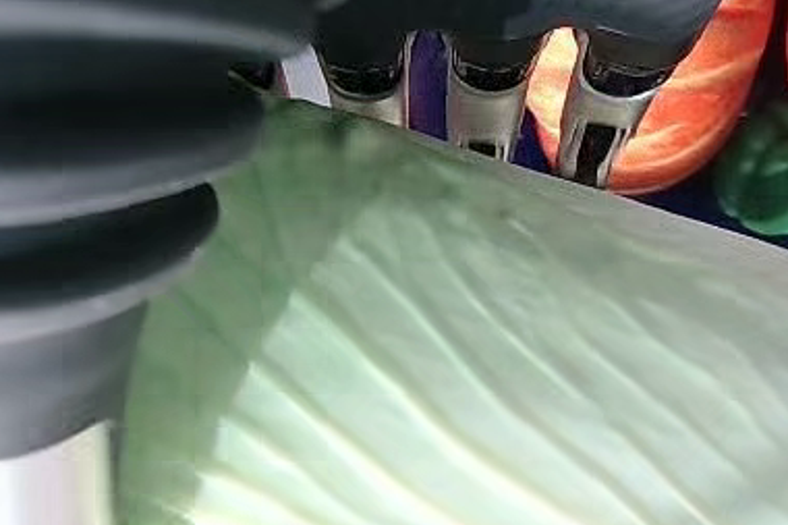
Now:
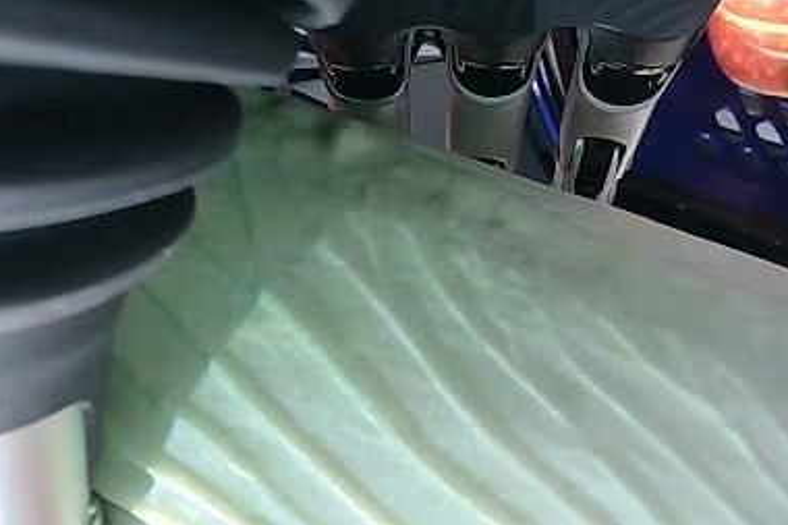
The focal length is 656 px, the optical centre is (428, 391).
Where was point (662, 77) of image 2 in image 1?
on the gripper
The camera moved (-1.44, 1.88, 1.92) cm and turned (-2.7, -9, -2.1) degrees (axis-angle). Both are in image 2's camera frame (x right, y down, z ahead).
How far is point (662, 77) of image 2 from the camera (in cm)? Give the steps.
Match in image 1: it moves with the camera, so can't triangulate
Depth by eye: about 11.4 cm
